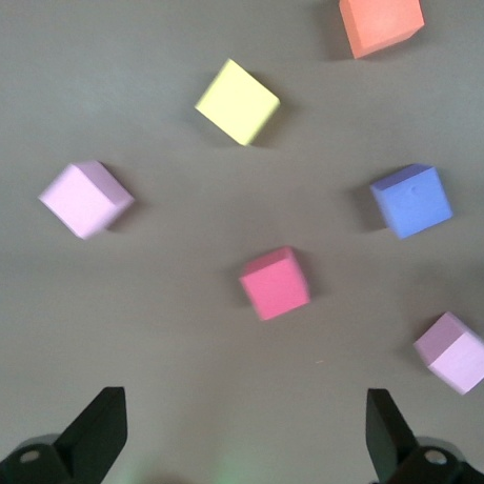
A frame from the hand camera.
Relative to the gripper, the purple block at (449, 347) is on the right.
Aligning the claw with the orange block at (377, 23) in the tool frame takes 11.2 centimeters right and 26.8 centimeters up.
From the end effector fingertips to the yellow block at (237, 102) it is 33.5 centimeters.
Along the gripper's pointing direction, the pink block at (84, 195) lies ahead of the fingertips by 30.3 centimeters.
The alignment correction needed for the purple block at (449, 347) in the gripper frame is 22.3 centimeters right and 7.4 centimeters down.
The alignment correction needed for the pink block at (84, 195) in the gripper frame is 20.1 centimeters left and 10.6 centimeters up.
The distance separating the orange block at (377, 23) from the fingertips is 38.6 centimeters.
